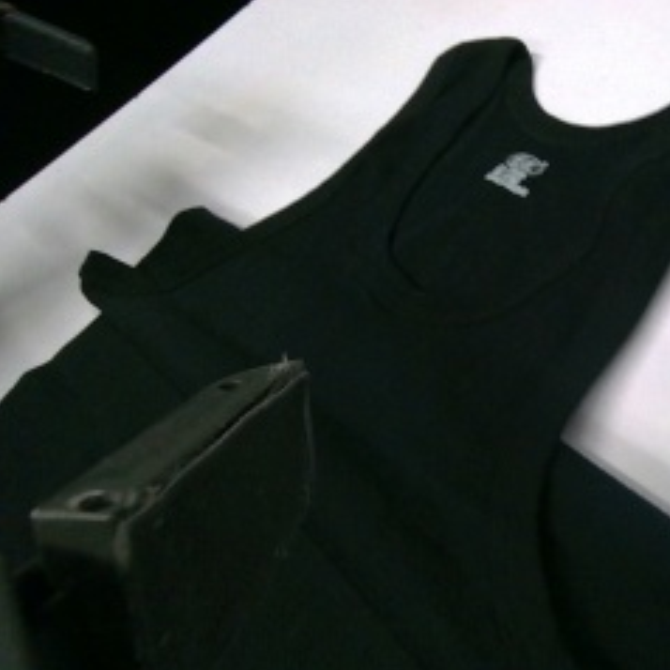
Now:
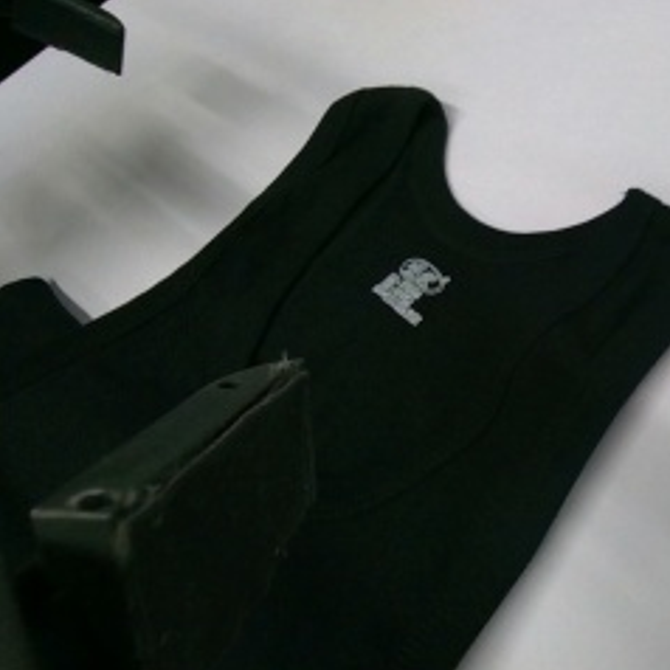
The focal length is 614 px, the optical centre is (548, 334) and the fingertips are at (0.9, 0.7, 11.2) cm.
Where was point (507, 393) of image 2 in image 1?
[603, 227]
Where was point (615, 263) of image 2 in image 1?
out of view
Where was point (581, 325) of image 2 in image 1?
[658, 175]
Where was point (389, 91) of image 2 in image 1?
[484, 42]
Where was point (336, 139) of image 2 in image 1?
[443, 80]
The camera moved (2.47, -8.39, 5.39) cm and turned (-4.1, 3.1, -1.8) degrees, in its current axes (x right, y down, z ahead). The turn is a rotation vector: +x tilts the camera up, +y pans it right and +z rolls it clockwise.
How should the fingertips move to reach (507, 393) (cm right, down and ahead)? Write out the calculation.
In image 1: (603, 227)
Lens distortion: small
With the camera's turn undone = (603, 227) rotated by (4.1, -3.1, 1.8) degrees = (574, 183)
Shift in y = 183 − 393 = -210 px
Pixels from centre = 183 − 334 = -151 px
Depth = (focal length × move down − pixels from centre × move ahead) / shift = (614 × (-8.39) − (-151) × 5.39) / (-210) = (-5151.46 − (-813.89)) / (-210) = -4337.57 / (-210) = 20.7 cm
Right of the camera = (x − centre x) × depth / focal length = (507 − 548) × 20.7 / 614 = -1.4 cm
Down from the camera = (y − centre y) × depth / focal length = (393 − 334) × 20.7 / 614 = 2.0 cm
From the fingertips = (right, down, depth) − fingertips = (-1.4, 2.0, 20.7) − (0.9, 0.7, 11.2) = (-2.3, 1.3, 9.5) cm
If I closed now, would that point be between the fingertips? no
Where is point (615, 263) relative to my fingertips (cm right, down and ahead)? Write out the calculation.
In image 1: out of view, so can't triangulate
Depth by eye ≈ 22.0 cm
Right of the camera = (x − centre x) × depth / focal length = (615 − 548) × 22.0 / 614 = 2.4 cm
Down from the camera = (y − centre y) × depth / focal length = (263 − 334) × 22.0 / 614 = -2.5 cm
From the fingertips = (right, down, depth) − fingertips = (2.4, -2.5, 22.0) − (0.9, 0.7, 11.2) = (1.5, -3.2, 10.8) cm
If I closed now, would that point be between the fingertips? no
